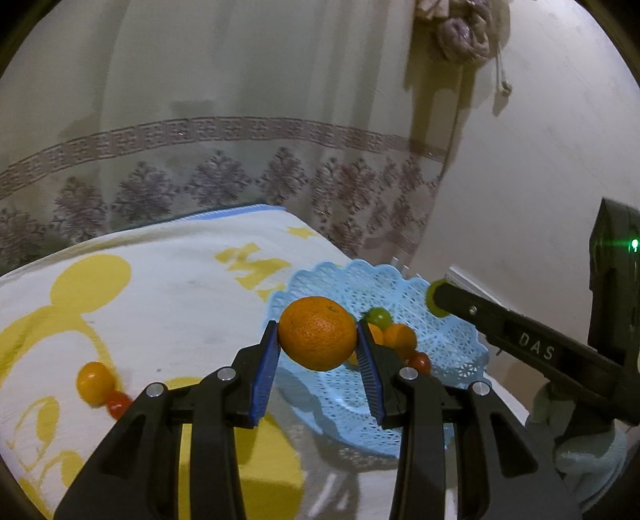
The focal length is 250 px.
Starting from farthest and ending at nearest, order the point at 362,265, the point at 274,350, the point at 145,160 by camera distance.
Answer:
1. the point at 145,160
2. the point at 362,265
3. the point at 274,350

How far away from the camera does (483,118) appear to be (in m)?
0.611

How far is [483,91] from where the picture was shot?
1.854 ft

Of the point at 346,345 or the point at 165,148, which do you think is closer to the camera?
the point at 346,345

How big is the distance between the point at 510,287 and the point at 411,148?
25.15 inches

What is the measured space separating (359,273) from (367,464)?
20.2 cm

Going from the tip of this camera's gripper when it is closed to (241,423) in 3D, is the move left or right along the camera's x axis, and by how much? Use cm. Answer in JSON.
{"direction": "left", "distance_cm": 2.4}

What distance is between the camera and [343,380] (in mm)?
207

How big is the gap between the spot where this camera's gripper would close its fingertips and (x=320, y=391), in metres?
0.097

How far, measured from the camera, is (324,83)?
0.423 meters

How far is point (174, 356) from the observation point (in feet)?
0.650

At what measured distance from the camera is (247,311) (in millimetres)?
261

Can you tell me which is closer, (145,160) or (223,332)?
(223,332)

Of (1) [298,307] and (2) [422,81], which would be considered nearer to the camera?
(1) [298,307]

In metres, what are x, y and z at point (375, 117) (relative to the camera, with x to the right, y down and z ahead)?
(0.135, -0.339, 0.487)

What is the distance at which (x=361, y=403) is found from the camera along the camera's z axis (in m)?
0.189

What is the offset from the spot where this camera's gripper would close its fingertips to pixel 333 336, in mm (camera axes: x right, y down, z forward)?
(7, -3, -28)

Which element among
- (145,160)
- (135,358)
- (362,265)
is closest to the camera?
(135,358)

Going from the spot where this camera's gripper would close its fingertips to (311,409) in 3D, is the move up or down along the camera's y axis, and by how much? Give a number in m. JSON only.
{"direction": "down", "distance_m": 0.067}

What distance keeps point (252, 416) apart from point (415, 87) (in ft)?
2.980

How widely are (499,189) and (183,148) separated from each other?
936 mm

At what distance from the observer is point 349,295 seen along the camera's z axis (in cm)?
27.8

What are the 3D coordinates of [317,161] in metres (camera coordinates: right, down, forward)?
(-0.001, -0.223, 0.508)

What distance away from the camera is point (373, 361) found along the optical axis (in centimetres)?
8.8

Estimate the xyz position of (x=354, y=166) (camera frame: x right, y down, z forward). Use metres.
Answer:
(0.090, -0.235, 0.559)

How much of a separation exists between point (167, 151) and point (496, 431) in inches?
20.37

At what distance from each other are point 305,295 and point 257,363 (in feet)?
0.522
